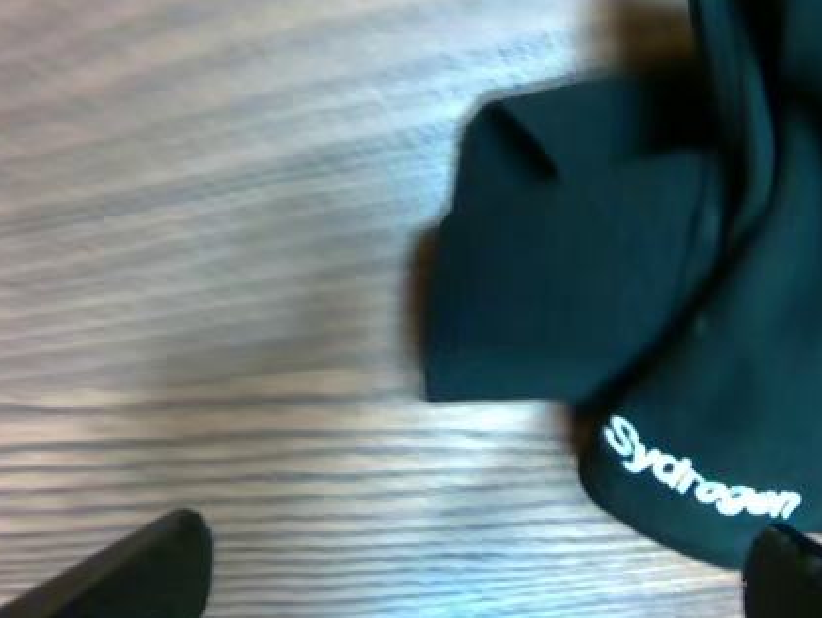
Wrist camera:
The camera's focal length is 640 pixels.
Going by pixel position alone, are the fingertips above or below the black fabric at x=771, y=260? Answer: Below.
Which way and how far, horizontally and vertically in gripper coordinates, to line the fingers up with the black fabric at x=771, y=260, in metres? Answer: Right 0.058 meters and up 0.027 meters.
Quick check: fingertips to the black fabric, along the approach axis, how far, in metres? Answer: 0.049 meters.
